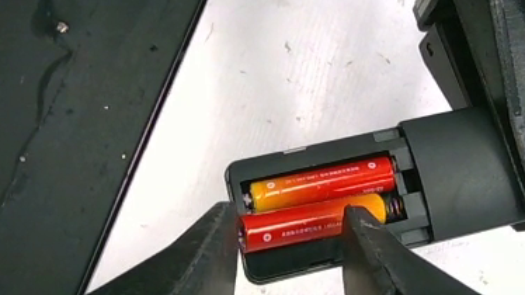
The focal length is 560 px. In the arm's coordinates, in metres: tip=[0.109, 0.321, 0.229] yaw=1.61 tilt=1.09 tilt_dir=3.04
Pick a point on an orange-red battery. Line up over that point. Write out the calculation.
Orange-red battery: pixel (372, 176)
Spot straight below the gripper: (280, 221)
Error right in the image ≈ 0.027 m
Error up in the image ≈ 0.014 m
Image right, in the arm's axes = (cos(yaw), sin(yaw)) = (cos(1.61), sin(1.61)) = (-0.039, 0.999)
Image up, in the arm's axes = (-sin(yaw), cos(yaw)) = (-0.999, -0.039)
Move = error right × image right + error up × image up = 0.027 × (-0.039, 0.999) + 0.014 × (-0.999, -0.039) = (-0.015, 0.026) m
Goal = tip + move = (0.109, 0.321) + (-0.015, 0.026) = (0.094, 0.347) m
Length of the move = √((-0.015)² + 0.026²) = 0.030 m
Lined up to begin with (within 0.02 m)? 0.030 ≥ 0.02, so no
